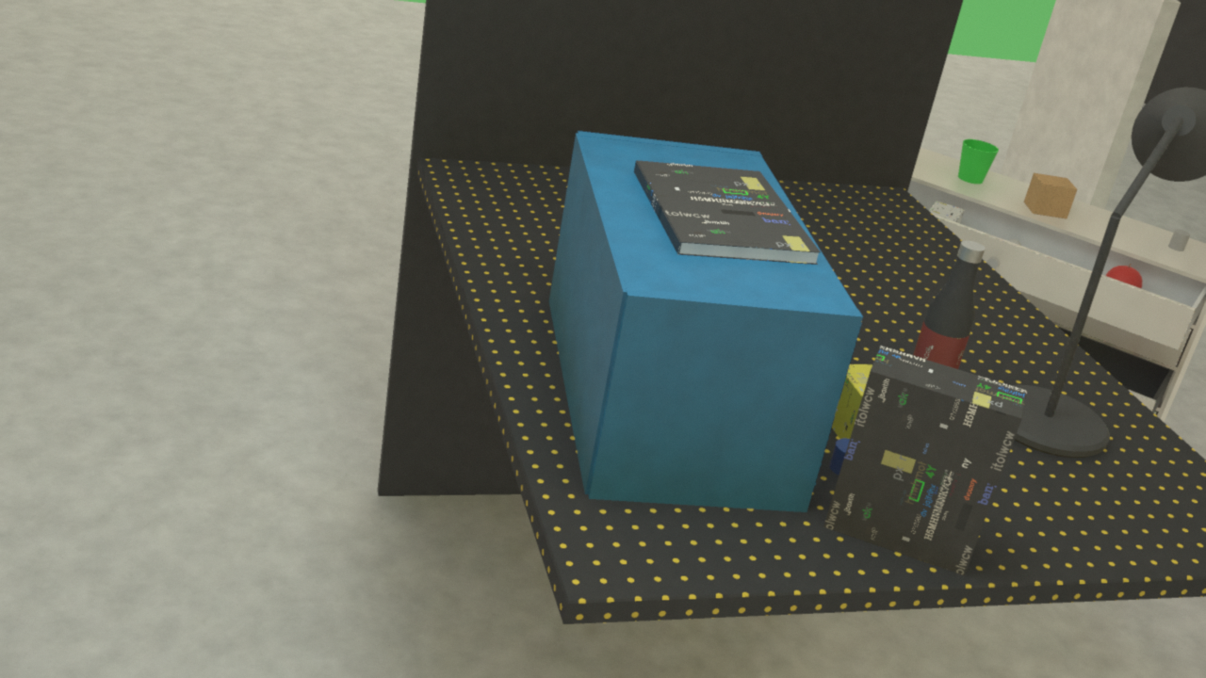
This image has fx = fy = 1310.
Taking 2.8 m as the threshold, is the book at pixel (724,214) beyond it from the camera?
no
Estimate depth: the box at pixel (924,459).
roughly 1.37 m
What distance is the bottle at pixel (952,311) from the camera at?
roughly 1.65 m
